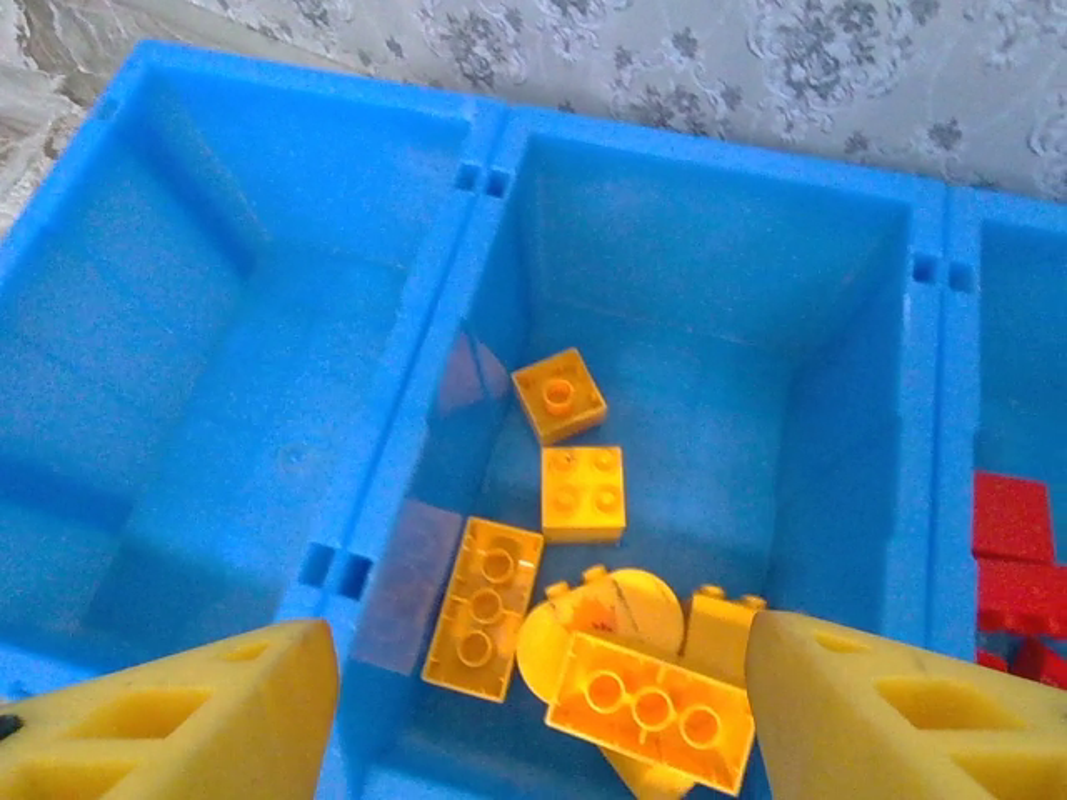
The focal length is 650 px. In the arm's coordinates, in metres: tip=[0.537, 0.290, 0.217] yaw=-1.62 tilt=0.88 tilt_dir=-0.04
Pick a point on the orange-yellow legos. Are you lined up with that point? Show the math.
Orange-yellow legos: pixel (567, 502)
Spot straight below the gripper: (551, 681)
Gap right in the image ≈ 0.008 m
Gap up in the image ≈ 0.063 m
Image right, in the arm's axes = (cos(yaw), sin(yaw)) = (cos(-1.62), sin(-1.62)) = (-0.049, -0.999)
Image up, in the arm's axes = (-sin(yaw), cos(yaw)) = (0.999, -0.049)
Move = gap right × image right + gap up × image up = 0.008 × (-0.049, -0.999) + 0.063 × (0.999, -0.049) = (0.063, -0.011) m
Target = tip + move = (0.537, 0.290) + (0.063, -0.011) = (0.600, 0.279) m
Length of the move = √(0.063² + (-0.011)²) = 0.064 m
Lined up (within 0.02 m)? 0.064 ≥ 0.02, so no
